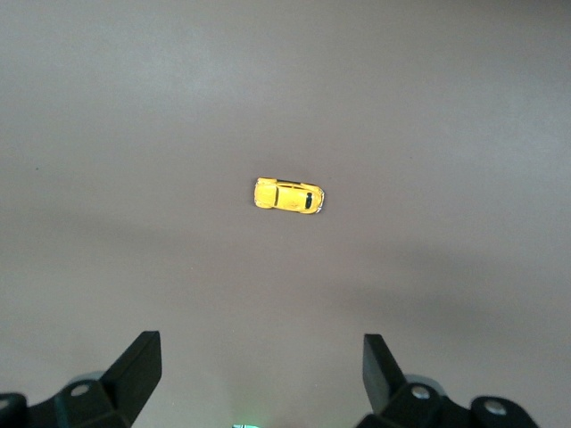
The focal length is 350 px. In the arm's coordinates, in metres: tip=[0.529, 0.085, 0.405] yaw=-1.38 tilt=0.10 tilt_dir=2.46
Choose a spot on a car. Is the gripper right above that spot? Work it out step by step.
Car: at (290, 195)
Where the gripper would land: (297, 209)
Gap right in the picture ≈ -0.010 m
Gap up in the picture ≈ 0.023 m
Picture right, in the arm's axes = (cos(yaw), sin(yaw)) = (cos(-1.38), sin(-1.38)) = (0.190, -0.982)
Picture up, in the arm's axes = (-sin(yaw), cos(yaw)) = (0.982, 0.190)
Move = gap right × picture right + gap up × picture up = -0.010 × (0.190, -0.982) + 0.023 × (0.982, 0.190) = (0.021, 0.014) m
New position = tip + move = (0.529, 0.085) + (0.021, 0.014) = (0.550, 0.099) m
Distance to move = √(0.021² + 0.014²) = 0.025 m
Lined up (within 0.02 m)? 0.025 ≥ 0.02, so no
